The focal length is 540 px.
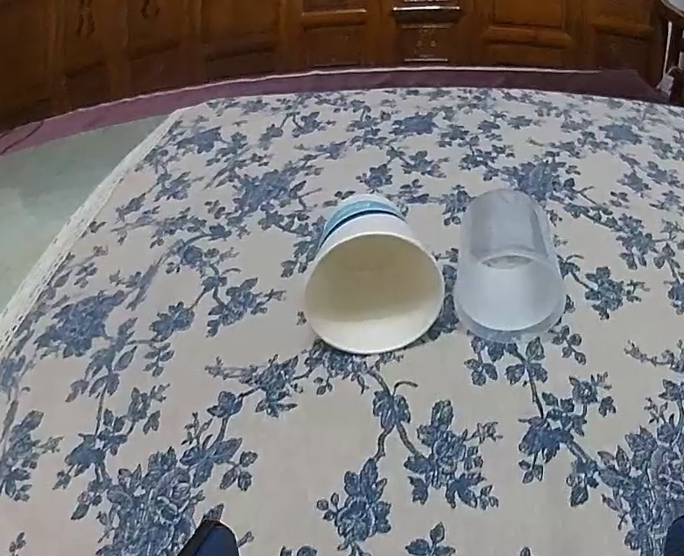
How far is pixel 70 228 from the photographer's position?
18.39 inches

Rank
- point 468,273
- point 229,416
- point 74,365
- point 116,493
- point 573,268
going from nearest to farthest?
point 116,493
point 229,416
point 468,273
point 74,365
point 573,268

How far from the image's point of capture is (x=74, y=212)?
500 millimetres

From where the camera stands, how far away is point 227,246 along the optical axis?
0.40m

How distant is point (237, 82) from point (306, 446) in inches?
46.76

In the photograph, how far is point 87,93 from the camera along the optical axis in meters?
1.39

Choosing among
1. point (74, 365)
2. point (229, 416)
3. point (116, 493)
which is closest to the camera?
point (116, 493)

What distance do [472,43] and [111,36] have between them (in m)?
0.97

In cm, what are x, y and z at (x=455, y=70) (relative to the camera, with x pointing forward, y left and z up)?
(118.5, -24.4, 49.5)

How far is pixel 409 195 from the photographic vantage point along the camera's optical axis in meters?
0.43

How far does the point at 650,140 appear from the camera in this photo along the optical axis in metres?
0.53

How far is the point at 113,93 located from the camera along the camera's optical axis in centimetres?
137.9

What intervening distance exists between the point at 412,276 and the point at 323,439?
9.2 cm

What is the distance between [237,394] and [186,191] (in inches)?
10.73

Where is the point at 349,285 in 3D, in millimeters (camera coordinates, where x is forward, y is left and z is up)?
(275, -4, -4)

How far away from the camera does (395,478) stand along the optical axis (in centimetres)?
22.2

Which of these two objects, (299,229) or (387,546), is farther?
(299,229)

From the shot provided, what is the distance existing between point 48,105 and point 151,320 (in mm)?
1447

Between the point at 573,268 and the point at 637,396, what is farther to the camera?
the point at 573,268

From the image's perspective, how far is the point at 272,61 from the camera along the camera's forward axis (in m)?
1.30

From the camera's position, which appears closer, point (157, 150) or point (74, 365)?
point (74, 365)

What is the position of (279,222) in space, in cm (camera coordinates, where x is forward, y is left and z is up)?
(41.4, 4.8, 4.3)

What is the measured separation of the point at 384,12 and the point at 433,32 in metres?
0.13
